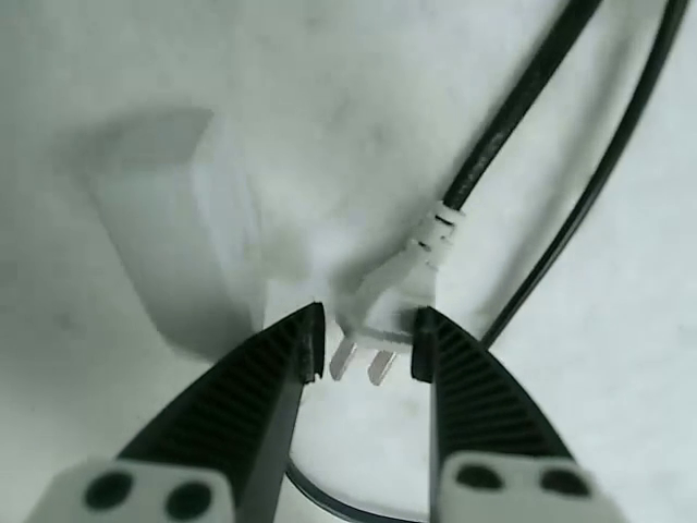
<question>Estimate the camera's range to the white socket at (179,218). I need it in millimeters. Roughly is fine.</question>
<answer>about 84 mm</answer>
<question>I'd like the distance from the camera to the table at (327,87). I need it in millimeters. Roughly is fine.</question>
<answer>about 98 mm</answer>
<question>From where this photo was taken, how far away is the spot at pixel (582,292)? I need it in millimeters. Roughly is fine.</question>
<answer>about 120 mm</answer>
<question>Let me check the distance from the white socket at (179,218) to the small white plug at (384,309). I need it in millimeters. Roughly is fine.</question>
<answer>about 51 mm</answer>
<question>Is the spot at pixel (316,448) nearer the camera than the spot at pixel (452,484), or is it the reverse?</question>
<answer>the spot at pixel (452,484)</answer>
